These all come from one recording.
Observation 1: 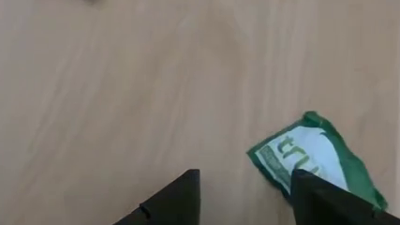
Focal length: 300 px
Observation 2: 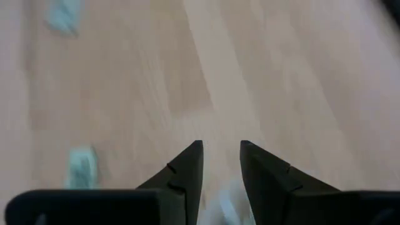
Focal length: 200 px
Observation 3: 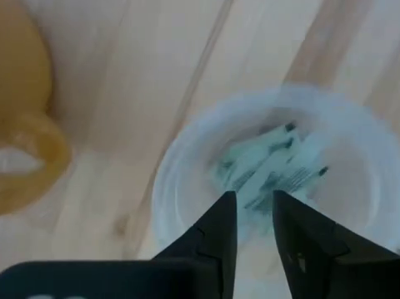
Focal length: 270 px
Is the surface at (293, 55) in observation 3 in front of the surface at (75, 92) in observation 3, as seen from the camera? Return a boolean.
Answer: true
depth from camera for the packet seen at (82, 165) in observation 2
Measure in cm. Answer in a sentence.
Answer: The estimated depth of the packet seen at (82, 165) in observation 2 from the camera is 20.0 centimetres.
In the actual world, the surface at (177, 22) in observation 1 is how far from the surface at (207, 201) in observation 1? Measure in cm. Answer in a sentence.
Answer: The straight-line distance between the surface at (177, 22) in observation 1 and the surface at (207, 201) in observation 1 is 7.5 centimetres.
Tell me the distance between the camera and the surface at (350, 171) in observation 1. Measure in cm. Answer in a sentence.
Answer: The camera sees the surface at (350, 171) in observation 1 at a depth of 11.3 centimetres.
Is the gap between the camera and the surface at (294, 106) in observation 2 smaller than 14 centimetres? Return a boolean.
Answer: false
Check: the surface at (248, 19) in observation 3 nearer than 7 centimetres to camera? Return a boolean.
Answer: false
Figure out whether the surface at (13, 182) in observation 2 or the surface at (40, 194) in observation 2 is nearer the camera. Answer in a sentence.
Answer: Depth-wise, of the surface at (40, 194) in observation 2 and the surface at (13, 182) in observation 2, the nearer is the surface at (40, 194) in observation 2.
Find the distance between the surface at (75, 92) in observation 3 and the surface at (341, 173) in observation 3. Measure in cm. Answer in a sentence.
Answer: The Euclidean distance from the surface at (75, 92) in observation 3 to the surface at (341, 173) in observation 3 measures 16.3 centimetres.
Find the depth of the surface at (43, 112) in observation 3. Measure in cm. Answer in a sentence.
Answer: The camera sees the surface at (43, 112) in observation 3 at a depth of 15.5 centimetres.
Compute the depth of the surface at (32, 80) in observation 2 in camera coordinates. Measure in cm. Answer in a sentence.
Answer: From where the picture was taken, the surface at (32, 80) in observation 2 is about 22.4 centimetres away.
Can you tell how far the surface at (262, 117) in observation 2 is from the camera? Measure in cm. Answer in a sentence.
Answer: The surface at (262, 117) in observation 2 sits 23.5 centimetres from the camera.
